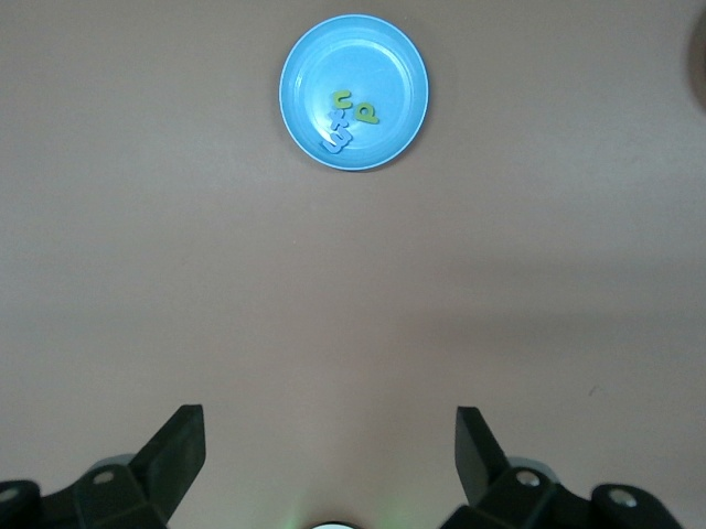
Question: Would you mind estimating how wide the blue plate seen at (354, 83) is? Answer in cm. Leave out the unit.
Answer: 19.8

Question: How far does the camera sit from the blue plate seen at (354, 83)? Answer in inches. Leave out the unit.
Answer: 22.9

